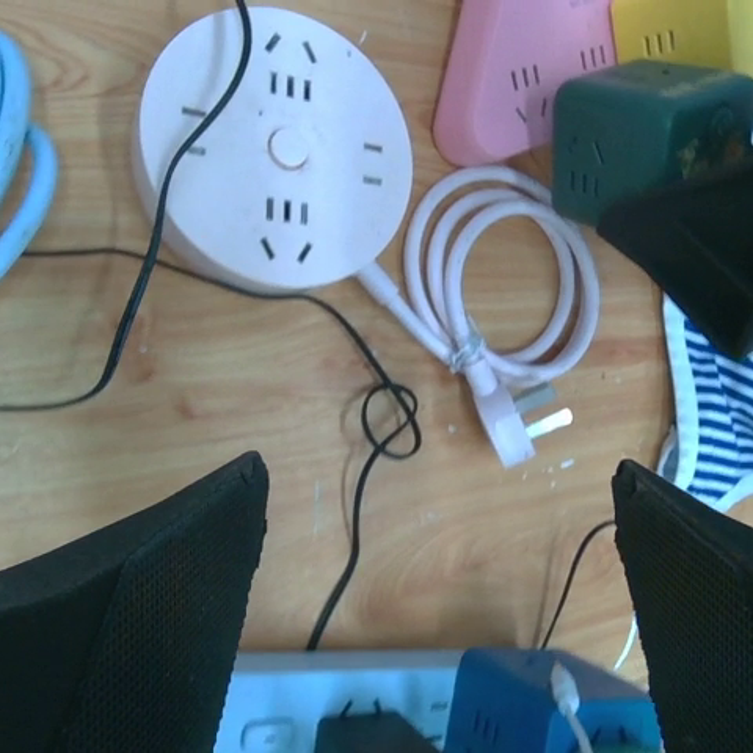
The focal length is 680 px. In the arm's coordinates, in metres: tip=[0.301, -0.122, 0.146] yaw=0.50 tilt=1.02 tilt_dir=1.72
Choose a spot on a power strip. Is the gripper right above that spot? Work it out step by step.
Power strip: pixel (291, 689)
Spot straight below the gripper: (269, 443)
Offset right in the picture ~ 0.004 m
Offset up in the picture ~ -0.089 m
Picture right, in the arm's axes = (cos(yaw), sin(yaw)) = (cos(0.50), sin(0.50)) = (0.878, 0.479)
Picture up, in the arm's axes = (-sin(yaw), cos(yaw)) = (-0.479, 0.878)
Move = offset right * picture right + offset up * picture up = 0.004 * (0.878, 0.479) + (-0.089) * (-0.479, 0.878) = (0.046, -0.076) m
Goal = tip + move = (0.301, -0.122) + (0.046, -0.076) = (0.347, -0.198) m
Length of the move = sqrt(0.046**2 + (-0.076)**2) = 0.089 m
Lined up (within 0.02 m)? 0.089 >= 0.02, so no
